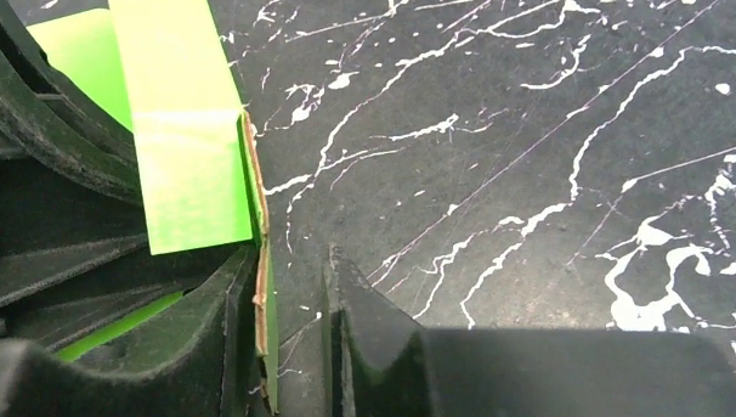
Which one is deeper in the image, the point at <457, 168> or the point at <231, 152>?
The point at <457, 168>.

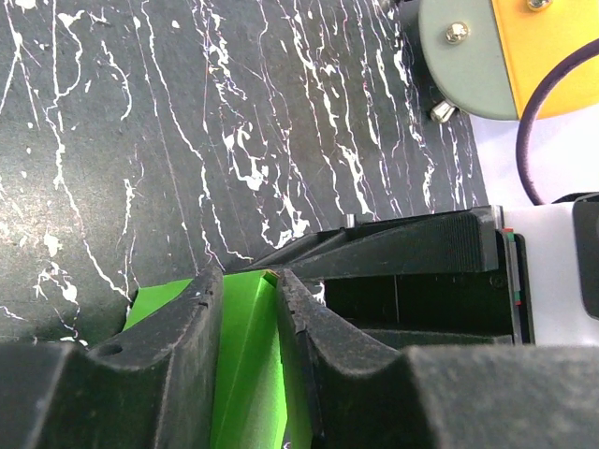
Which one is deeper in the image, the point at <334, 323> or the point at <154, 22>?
The point at <154, 22>.

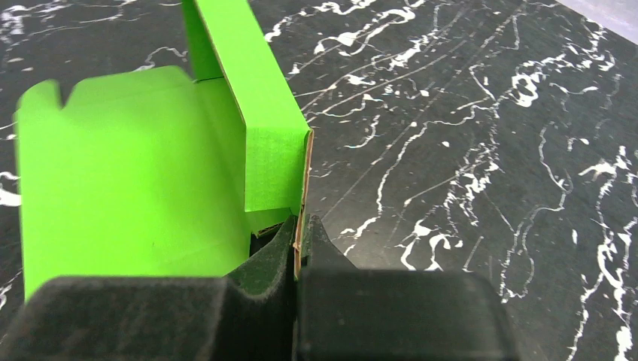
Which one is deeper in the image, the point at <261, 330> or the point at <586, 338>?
The point at <586, 338>.

